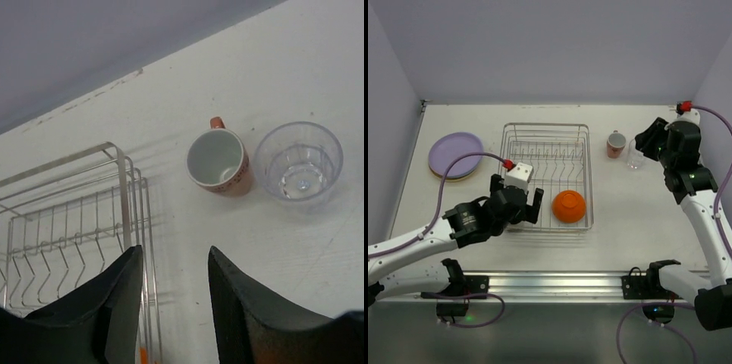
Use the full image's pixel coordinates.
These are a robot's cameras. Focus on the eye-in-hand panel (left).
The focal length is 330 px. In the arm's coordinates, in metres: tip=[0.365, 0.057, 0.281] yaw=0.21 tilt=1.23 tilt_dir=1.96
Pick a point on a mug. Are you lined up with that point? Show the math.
Mug: pixel (217, 162)
Spot straight below the gripper: (276, 282)
Error right in the picture: about -0.052 m
Error up in the picture: about 0.147 m
Picture right, in the arm's axes = (cos(yaw), sin(yaw)) = (cos(0.21), sin(0.21)) = (0.978, 0.208)
Picture up, in the arm's axes = (-sin(yaw), cos(yaw)) = (-0.208, 0.978)
Move = error right * picture right + error up * picture up = -0.052 * (0.978, 0.208) + 0.147 * (-0.208, 0.978) = (-0.081, 0.133) m
Target = tip + move = (0.365, 0.057) + (-0.081, 0.133) = (0.284, 0.190) m
Length of the move = sqrt((-0.081)^2 + 0.133^2) = 0.156 m
Lined up (within 0.02 m)? 0.156 >= 0.02, so no
